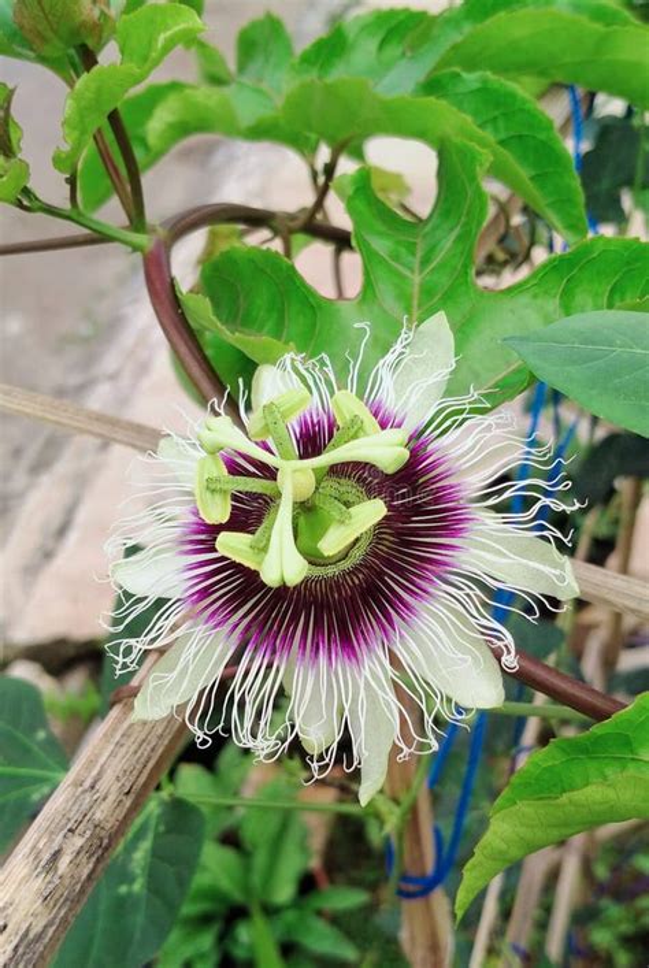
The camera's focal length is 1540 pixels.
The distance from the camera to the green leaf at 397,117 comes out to 256 mm.
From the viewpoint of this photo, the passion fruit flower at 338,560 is 232 mm away.
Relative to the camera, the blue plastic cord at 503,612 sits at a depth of 283 mm.
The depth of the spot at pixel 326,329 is 248 mm.
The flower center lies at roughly 220 mm from the camera.
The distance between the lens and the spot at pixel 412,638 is 221 mm.
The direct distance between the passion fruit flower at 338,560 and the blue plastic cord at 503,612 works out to 60 mm.
